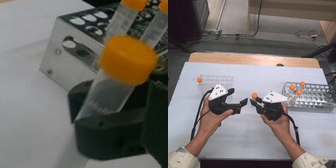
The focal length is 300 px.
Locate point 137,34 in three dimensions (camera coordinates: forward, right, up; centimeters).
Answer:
(36.2, 5.7, 5.5)

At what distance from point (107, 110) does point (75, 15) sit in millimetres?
231

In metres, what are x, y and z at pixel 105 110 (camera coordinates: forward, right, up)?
(0.142, 0.009, -0.012)

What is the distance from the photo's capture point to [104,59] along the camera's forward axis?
129mm

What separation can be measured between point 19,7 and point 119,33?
24.4 cm

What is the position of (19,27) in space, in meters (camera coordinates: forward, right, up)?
(0.442, -0.095, 0.085)

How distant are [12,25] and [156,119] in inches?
15.07

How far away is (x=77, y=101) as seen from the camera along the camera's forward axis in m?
0.153

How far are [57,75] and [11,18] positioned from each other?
15.7cm

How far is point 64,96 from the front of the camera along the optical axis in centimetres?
35.2

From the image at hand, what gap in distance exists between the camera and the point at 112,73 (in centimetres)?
12.8

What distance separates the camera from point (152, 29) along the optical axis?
1.039 feet

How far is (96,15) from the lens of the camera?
0.372 metres

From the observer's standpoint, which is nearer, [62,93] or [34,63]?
[62,93]

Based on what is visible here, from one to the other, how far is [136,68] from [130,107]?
0.151 feet

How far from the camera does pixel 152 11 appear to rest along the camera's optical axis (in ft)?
1.451

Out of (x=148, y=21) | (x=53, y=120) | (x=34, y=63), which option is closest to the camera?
(x=53, y=120)

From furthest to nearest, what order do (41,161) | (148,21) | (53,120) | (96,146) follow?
(148,21) → (53,120) → (41,161) → (96,146)

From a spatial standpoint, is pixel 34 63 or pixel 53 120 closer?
pixel 53 120

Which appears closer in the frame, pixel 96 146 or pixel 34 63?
pixel 96 146

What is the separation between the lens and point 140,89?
166 millimetres

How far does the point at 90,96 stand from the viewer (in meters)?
0.142
